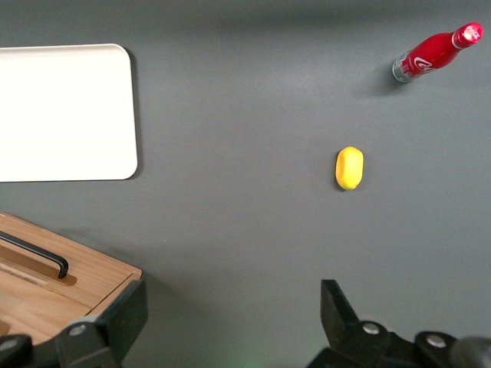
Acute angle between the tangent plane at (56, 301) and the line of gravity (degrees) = 18°
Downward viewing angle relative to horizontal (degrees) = 83°
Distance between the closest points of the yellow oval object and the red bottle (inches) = 5.8in
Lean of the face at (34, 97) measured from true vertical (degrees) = 90°
